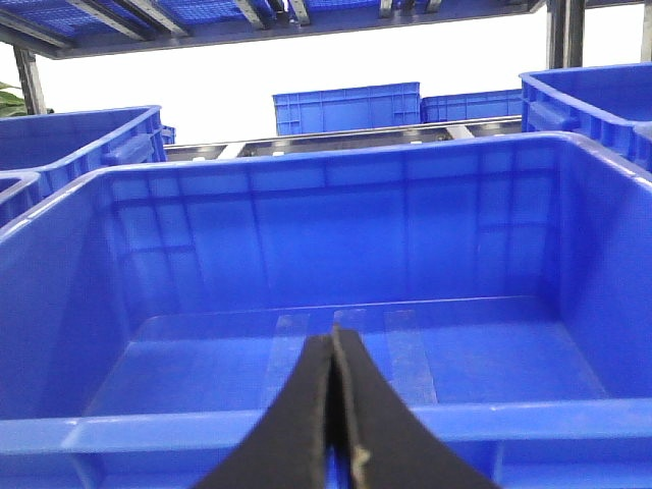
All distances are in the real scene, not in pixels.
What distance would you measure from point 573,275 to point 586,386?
0.09 meters

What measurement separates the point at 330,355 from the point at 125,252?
42.4 centimetres

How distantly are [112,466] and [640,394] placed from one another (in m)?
0.32

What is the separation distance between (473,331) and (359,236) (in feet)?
0.44

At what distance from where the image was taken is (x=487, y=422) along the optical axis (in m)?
0.16

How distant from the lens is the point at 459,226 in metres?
0.47

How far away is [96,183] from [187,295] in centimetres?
13.8

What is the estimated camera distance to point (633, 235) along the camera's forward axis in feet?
1.08

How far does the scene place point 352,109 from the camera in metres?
1.49

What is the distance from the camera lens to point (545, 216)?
456 mm

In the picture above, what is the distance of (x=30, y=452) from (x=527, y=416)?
0.16 meters

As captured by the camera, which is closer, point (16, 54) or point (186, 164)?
point (186, 164)

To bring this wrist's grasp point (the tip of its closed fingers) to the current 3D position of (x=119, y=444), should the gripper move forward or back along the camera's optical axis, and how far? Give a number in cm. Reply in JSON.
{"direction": "forward", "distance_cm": 4.7}

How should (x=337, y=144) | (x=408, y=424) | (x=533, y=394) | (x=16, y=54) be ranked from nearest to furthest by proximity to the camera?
(x=408, y=424) → (x=533, y=394) → (x=337, y=144) → (x=16, y=54)

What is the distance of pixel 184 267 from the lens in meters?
0.49

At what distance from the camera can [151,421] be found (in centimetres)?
17.3

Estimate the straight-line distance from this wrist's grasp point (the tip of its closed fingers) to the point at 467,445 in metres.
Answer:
0.07

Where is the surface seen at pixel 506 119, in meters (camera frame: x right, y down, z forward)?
(0.407, -0.250, 1.115)

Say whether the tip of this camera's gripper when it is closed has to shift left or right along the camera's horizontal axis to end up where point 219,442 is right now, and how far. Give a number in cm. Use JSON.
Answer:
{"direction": "left", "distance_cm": 3.6}

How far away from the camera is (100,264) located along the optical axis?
44.5 centimetres

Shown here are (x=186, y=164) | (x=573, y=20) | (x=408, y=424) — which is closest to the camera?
(x=408, y=424)

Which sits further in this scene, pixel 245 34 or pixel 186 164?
pixel 245 34

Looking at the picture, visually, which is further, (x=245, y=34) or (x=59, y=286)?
(x=245, y=34)

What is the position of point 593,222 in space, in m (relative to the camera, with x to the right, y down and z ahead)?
(0.204, -0.008, 0.382)

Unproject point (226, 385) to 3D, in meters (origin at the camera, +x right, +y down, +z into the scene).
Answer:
(-0.080, 0.126, 0.417)

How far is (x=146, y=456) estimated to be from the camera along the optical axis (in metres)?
0.17

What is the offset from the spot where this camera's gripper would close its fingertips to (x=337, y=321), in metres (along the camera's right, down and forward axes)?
(0.011, 0.053, 0.366)
